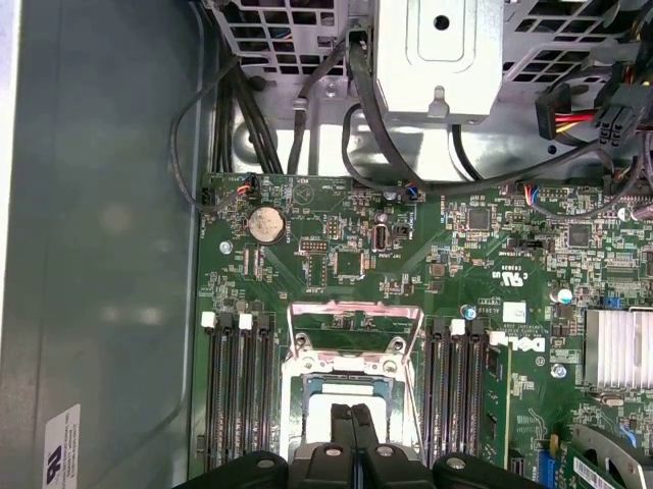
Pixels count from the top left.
- true width of the coin battery: 2.0 centimeters
- distance between the coin battery at [266, 221] and the cpu cover at [354, 305]: 7.0 centimeters
